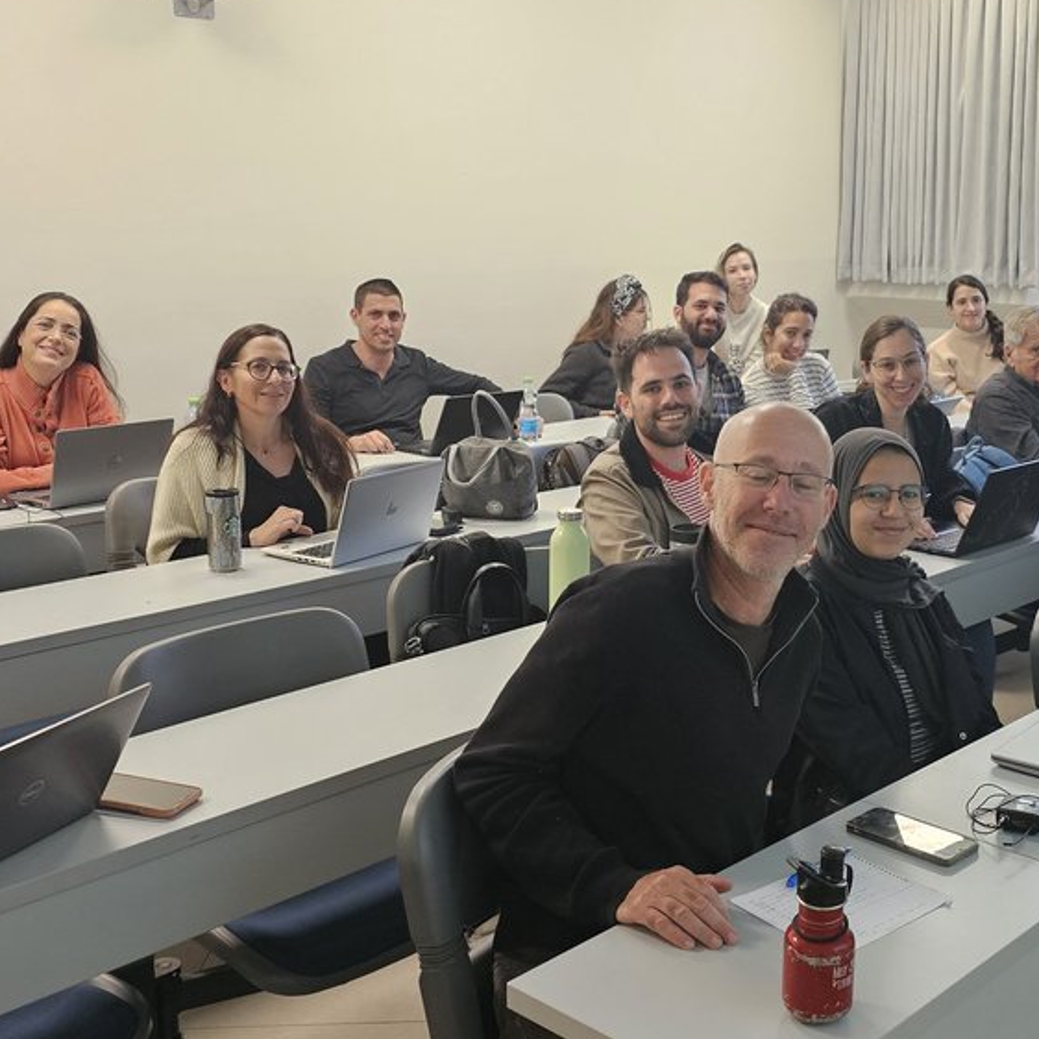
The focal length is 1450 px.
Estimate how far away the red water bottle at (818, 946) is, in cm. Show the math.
Edge pixels: (825, 845), (825, 1024)
True size across the view: about 17.5 cm
Size in the image = 1024 - 845 = 179 px
Depth = focal length * true size / size in the image = 1450 * 17.5 / 179 = 141.8 cm
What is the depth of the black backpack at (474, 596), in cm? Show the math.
Edge pixels: (389, 655), (543, 611)
True size across the view: about 33.9 cm
Size in the image = sqrt((543 - 389)^2 + (655 - 611)^2) = 160 px
Depth = focal length * true size / size in the image = 1450 * 33.9 / 160 = 307.2 cm
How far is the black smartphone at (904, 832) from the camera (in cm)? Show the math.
Edge pixels: (854, 816), (970, 857)
True size across the view: about 15.8 cm
Size in the image = sqrt((970 - 854)^2 + (857 - 816)^2) = 123 px
Depth = focal length * true size / size in the image = 1450 * 15.8 / 123 = 186.3 cm
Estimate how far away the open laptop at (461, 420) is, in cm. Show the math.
Edge pixels: (468, 376), (438, 455)
True size across the view: about 31.7 cm
Size in the image = sqrt((468 - 438)^2 + (455 - 376)^2) = 85 px
Depth = focal length * true size / size in the image = 1450 * 31.7 / 85 = 540.8 cm
